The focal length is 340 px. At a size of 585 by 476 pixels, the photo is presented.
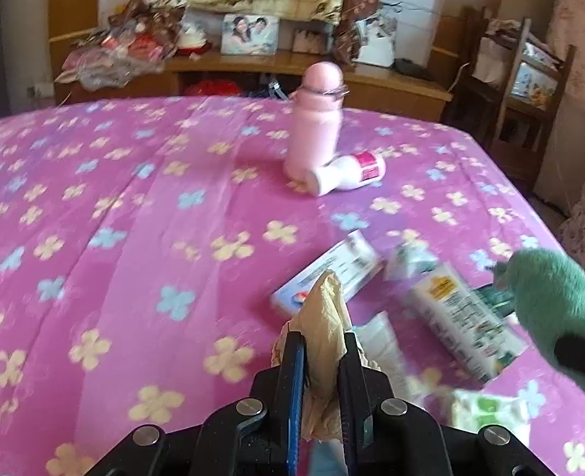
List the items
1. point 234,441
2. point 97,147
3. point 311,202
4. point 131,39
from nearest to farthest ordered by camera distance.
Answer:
point 234,441, point 311,202, point 97,147, point 131,39

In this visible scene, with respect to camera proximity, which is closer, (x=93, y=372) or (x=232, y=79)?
(x=93, y=372)

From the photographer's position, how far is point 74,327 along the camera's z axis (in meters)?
0.26

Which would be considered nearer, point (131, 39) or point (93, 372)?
point (93, 372)

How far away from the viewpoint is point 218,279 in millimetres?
328

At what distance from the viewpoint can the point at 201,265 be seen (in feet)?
1.11

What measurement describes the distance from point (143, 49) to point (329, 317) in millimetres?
1505

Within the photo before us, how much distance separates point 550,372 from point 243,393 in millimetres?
320

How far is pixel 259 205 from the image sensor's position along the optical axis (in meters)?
0.43

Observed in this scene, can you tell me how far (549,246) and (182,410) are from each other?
57.9 centimetres

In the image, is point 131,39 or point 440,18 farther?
point 440,18

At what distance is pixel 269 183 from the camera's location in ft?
1.54

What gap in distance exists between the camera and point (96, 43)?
1139 mm

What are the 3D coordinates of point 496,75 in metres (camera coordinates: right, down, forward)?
(0.945, -0.801, 1.244)

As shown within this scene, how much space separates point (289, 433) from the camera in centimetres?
6.7

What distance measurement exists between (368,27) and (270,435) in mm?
1819

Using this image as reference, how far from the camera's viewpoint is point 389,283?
34.4 cm

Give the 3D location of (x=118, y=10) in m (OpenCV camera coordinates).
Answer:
(-0.882, -1.142, 1.218)

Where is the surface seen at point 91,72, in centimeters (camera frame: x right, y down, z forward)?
(-85.3, -70.5, 110.7)

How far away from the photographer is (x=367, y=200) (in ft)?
1.53

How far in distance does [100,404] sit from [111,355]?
0.05 metres

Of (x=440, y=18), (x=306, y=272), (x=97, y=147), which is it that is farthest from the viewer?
(x=440, y=18)

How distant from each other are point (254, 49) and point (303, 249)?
1.37 metres
